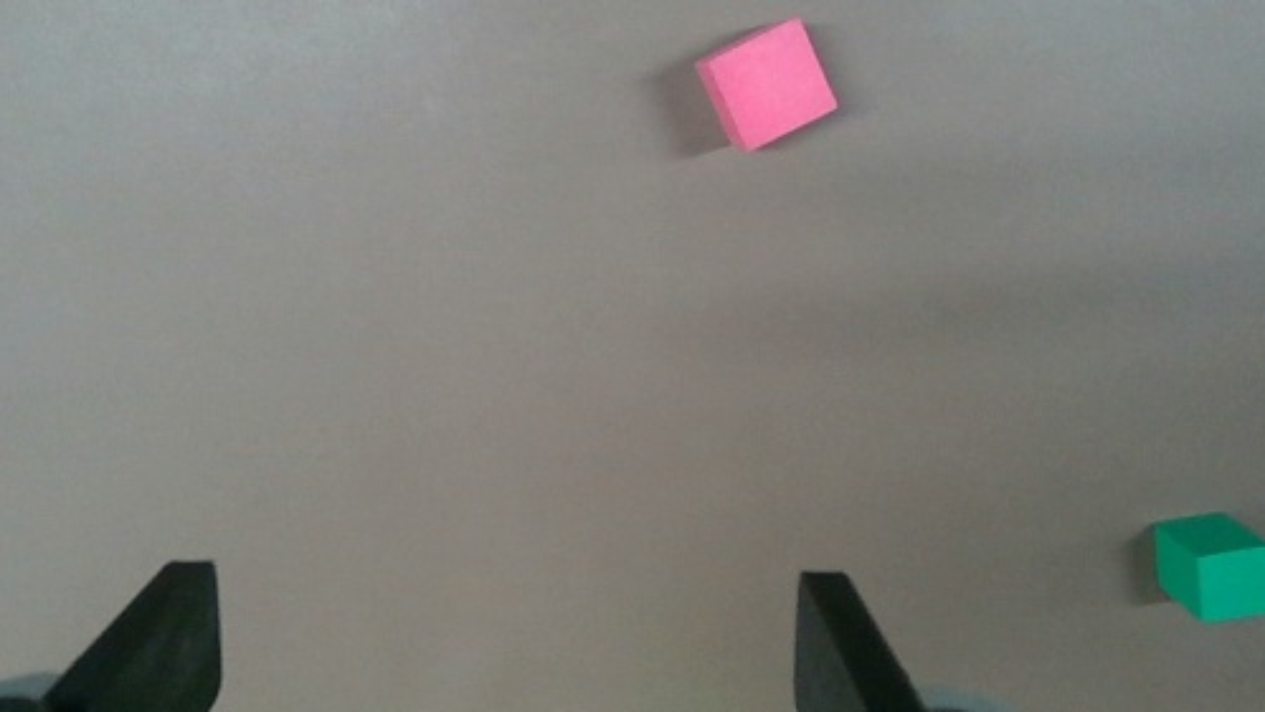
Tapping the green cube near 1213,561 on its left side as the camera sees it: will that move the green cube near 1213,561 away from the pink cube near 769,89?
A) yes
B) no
A

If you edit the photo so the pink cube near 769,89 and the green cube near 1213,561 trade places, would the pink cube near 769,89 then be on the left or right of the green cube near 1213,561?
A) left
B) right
B

